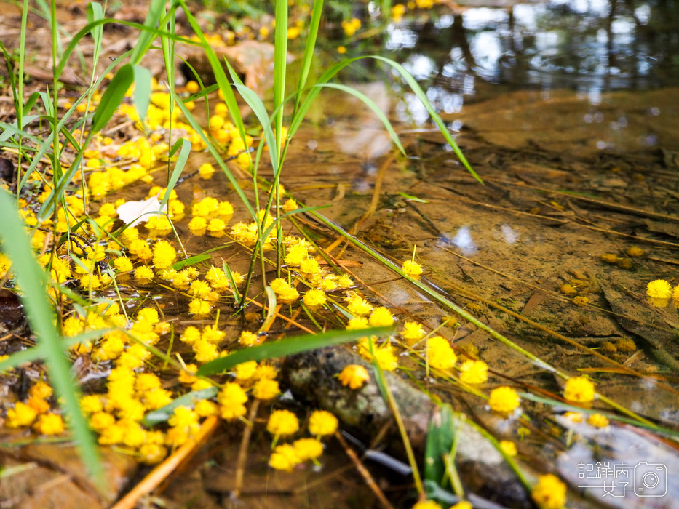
1. how about the cluster of yellow flowers @ (299, 445), is it farther than 30 cm from the camera
(A) No (B) Yes
(A) No
2. Identify the one closer to the camera: the twig @ (244, 450) or the dry stick @ (552, 293).
(A) the dry stick (B) the twig
(B) the twig
3. What margin of depth does the spot at pixel (485, 278) have over the green grass blade @ (288, 348)?
(A) 9.9 cm (B) 5.8 cm (C) 16.9 cm
(A) 9.9 cm
4. The spot at pixel (559, 353) is how far from the camera?
(A) 11.6 cm (B) 24.9 cm
(B) 24.9 cm
5. what is distance of the spot at pixel (526, 340) to the camera
(A) 25.6 cm (B) 5.2 cm (C) 15.1 cm (D) 8.9 cm
(A) 25.6 cm
6. how far is it the cluster of yellow flowers @ (299, 445) to the dry stick @ (552, 293)
(A) 30.9 cm (B) 67.5 cm (C) 14.1 cm (D) 6.4 cm
(C) 14.1 cm
7. What is the depth value of the spot at pixel (293, 303)?
(A) 16.7 cm (B) 27.1 cm
(B) 27.1 cm
